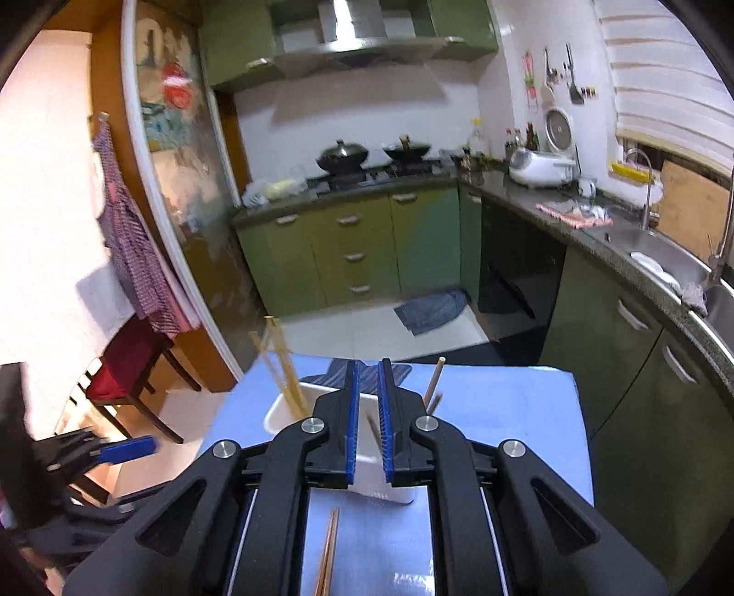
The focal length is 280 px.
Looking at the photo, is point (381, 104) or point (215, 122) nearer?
point (215, 122)

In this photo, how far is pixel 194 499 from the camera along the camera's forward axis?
0.05 m

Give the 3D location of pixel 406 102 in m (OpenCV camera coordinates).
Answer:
(0.287, -1.388, 1.583)

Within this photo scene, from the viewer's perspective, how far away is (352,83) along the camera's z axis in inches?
58.32

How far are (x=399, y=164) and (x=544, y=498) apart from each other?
1.77 metres

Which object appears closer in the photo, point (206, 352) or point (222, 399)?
point (206, 352)

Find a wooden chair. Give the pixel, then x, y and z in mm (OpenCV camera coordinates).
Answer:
(129, 372), at (-1088, 320, 936)

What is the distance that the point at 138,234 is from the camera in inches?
33.04

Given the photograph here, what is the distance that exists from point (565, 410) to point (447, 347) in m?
1.18

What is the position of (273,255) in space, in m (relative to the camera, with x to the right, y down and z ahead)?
(-0.536, -0.275, 1.576)

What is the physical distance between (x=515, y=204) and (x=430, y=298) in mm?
1010

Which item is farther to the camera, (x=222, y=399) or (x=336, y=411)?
(x=222, y=399)

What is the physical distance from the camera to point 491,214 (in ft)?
3.68

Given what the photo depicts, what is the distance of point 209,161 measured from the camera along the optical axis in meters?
1.24

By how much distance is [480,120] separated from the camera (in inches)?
63.02

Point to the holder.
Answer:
(280, 417)

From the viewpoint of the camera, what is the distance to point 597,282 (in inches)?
22.11

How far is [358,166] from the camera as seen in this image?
1.55 m

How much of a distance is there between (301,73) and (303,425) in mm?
1970
